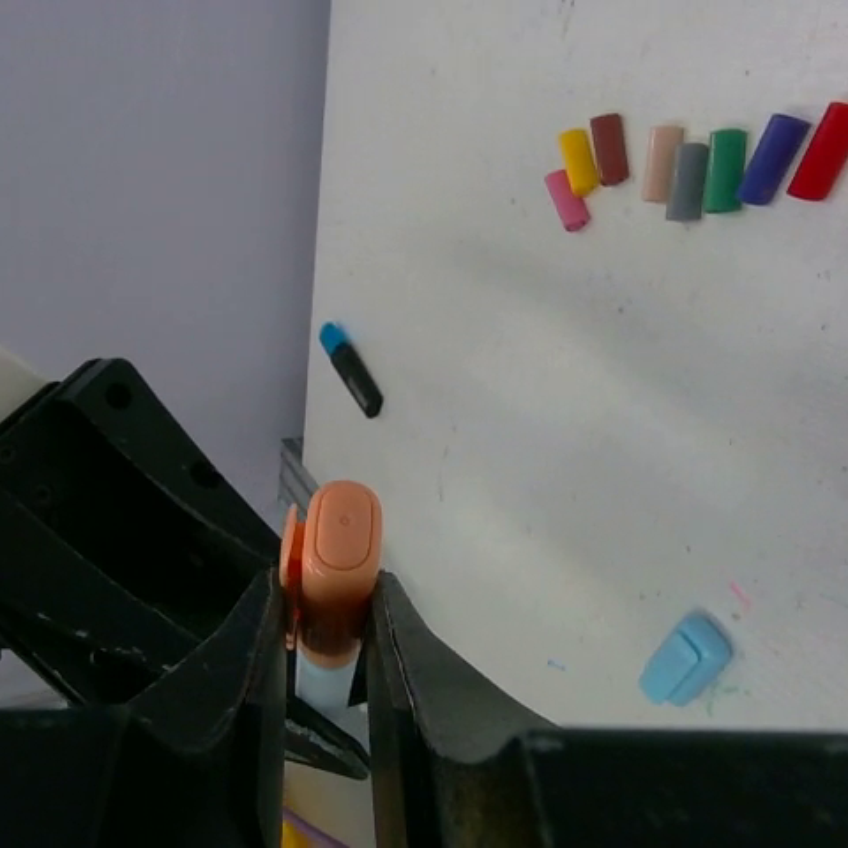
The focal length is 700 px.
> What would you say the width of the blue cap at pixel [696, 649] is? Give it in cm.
around 2.5 centimeters
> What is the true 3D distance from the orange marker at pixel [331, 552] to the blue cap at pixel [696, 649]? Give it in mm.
around 239 millimeters
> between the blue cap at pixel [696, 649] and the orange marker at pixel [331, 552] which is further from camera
the blue cap
